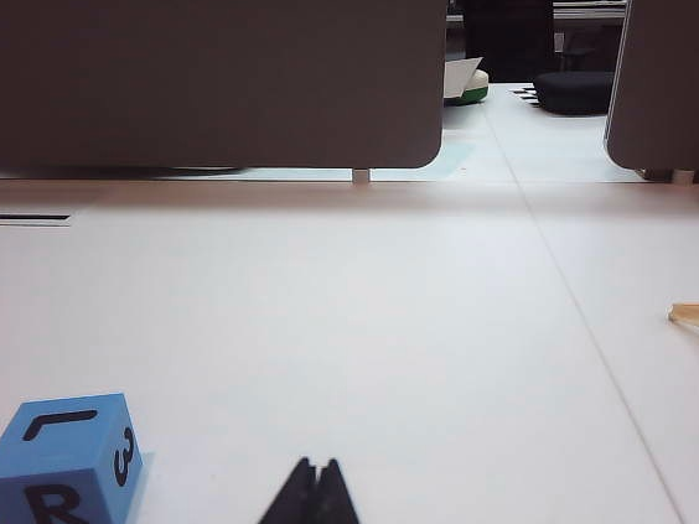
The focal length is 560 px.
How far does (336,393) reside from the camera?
36.6cm

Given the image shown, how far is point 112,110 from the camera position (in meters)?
0.709

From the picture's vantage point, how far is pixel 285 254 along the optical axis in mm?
555

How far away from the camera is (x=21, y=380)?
39.1 centimetres

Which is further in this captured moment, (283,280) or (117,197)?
(117,197)

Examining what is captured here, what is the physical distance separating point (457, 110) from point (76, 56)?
2.274 feet

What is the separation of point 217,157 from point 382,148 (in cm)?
21.1

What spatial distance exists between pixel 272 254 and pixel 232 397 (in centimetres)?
20.9

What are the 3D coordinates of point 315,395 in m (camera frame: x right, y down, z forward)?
(-0.022, 0.086, 0.365)

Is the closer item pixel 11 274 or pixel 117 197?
pixel 11 274

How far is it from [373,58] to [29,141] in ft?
1.485

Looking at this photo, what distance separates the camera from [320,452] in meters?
0.321

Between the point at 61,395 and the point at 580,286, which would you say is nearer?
the point at 61,395

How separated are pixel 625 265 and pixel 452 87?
0.686m

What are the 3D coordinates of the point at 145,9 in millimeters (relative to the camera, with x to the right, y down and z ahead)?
(-226, -281, 642)

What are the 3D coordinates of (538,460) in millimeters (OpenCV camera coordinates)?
(105, 110, 310)

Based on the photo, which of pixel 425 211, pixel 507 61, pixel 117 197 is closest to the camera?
pixel 425 211

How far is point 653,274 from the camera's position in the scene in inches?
19.48

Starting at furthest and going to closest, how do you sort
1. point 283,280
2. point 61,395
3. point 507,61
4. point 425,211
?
point 507,61
point 425,211
point 283,280
point 61,395

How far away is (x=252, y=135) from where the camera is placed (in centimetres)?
70.9

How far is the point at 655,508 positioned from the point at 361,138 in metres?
0.522

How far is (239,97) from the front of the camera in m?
0.685

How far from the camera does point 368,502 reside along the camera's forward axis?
289 millimetres
